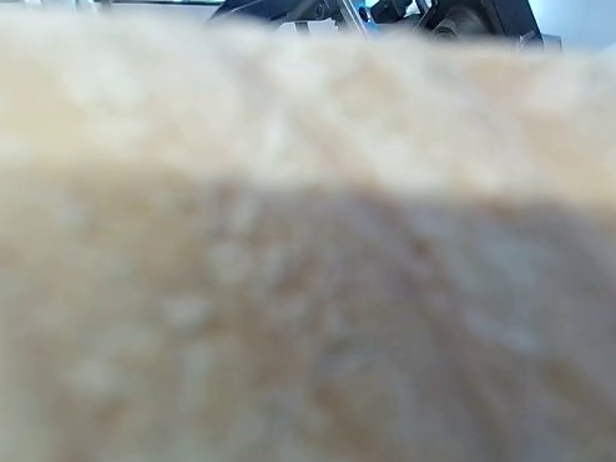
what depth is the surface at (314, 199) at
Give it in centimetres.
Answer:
Approx. 4.0 centimeters
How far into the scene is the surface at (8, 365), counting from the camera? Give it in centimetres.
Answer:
Approx. 4.2 centimeters
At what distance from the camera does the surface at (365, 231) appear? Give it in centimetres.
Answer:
Approx. 4.2 centimeters
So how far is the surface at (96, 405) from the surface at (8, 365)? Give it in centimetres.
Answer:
Approx. 1.3 centimeters
